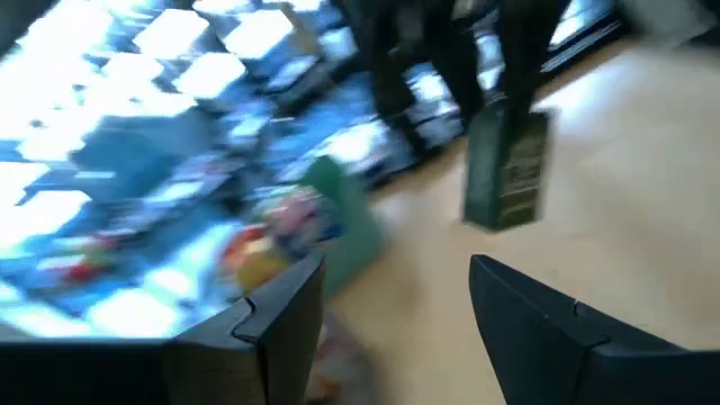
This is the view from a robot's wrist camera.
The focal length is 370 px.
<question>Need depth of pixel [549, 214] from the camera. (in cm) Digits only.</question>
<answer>41.5</answer>
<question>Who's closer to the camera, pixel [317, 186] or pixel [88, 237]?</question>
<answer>pixel [317, 186]</answer>
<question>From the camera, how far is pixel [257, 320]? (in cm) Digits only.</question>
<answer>6.6</answer>
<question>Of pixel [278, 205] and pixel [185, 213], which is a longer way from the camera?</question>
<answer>pixel [185, 213]</answer>
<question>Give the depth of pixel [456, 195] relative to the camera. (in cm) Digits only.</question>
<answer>54.1</answer>
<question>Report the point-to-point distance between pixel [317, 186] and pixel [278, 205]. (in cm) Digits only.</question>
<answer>8.8</answer>
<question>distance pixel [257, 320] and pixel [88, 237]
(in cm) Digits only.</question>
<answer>413.4</answer>
